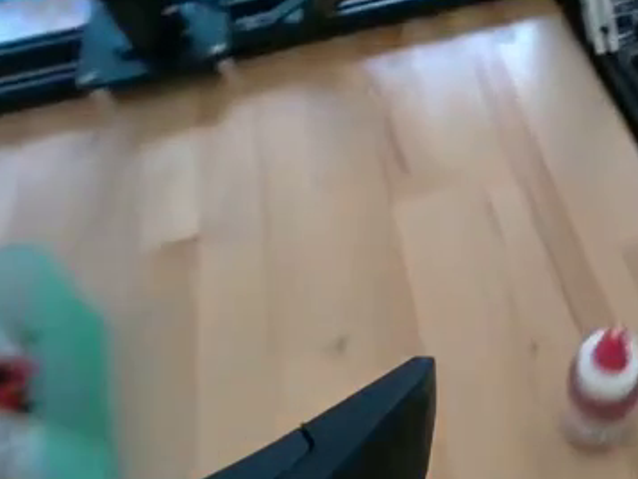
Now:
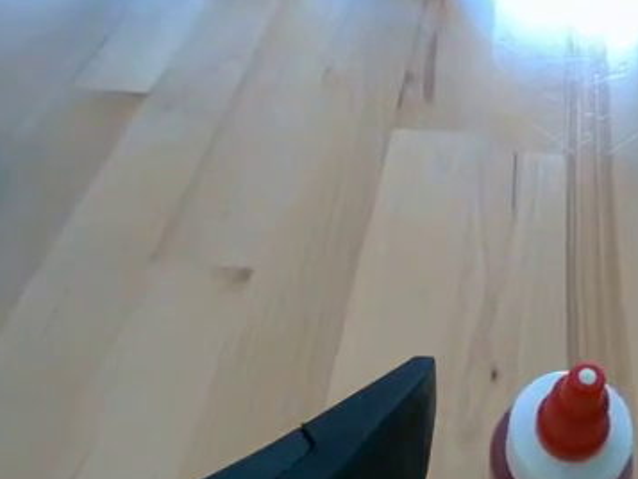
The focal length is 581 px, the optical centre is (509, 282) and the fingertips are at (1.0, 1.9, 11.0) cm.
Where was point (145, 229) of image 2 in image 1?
[256, 335]
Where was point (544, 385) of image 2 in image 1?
[592, 341]
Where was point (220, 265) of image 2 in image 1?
[324, 341]
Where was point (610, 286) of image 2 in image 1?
[583, 267]
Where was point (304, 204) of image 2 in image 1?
[357, 280]
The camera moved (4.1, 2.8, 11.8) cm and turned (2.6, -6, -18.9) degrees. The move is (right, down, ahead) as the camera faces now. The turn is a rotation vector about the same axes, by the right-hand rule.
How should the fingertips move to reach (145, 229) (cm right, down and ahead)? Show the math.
Match in image 1: (256, 335)
Lens distortion: small
Without the rotation = (256, 335) rotated by (-2.6, 6, 18.9) degrees = (317, 287)
Disparity in x = 317 - 145 = 172 px
Pixels from centre = 317 - 509 = -192 px
Depth = (focal length · move right - pixels from centre · move ahead) / disparity = (581 · 4.1 - (-192) · 11.8) / 172 = (2382.1 - (-2265.6)) / 172 = 4647.7 / 172 = 27.0 cm
Right of the camera ≈ -17.1 cm
Down from the camera ≈ -2.5 cm
From the fingertips = (right, down, depth) - fingertips = (-17.1, -2.5, 27.0) - (1.0, 1.9, 11.0) = (-18.1, -4.4, 16.0) cm
Between the fingers? no
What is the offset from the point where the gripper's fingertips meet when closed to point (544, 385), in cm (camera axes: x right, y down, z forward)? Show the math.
Match in image 1: (592, 341)
Lens distortion: small
Without the rotation = (592, 341) rotated by (-2.6, 6, 18.9) degrees = (626, 403)
Disparity in x = 626 - 544 = 82 px
Pixels from centre = 626 - 509 = 117 px
Depth = (focal length · move right - pixels from centre · move ahead) / disparity = (581 · 4.1 - 117 · 11.8) / 82 = (2382.1 - 1380.6) / 82 = 1001.5 / 82 = 12.2 cm
Right of the camera = (x - centre x) · depth / focal length = (544 - 509) · 12.2 / 581 = 0.7 cm
Down from the camera = (y - centre y) · depth / focal length = (385 - 282) · 12.2 / 581 = 2.2 cm
From the fingertips = (right, down, depth) - fingertips = (0.7, 2.2, 12.2) - (1.0, 1.9, 11.0) = (-0.3, 0.3, 1.2) cm
Between the fingers? maybe
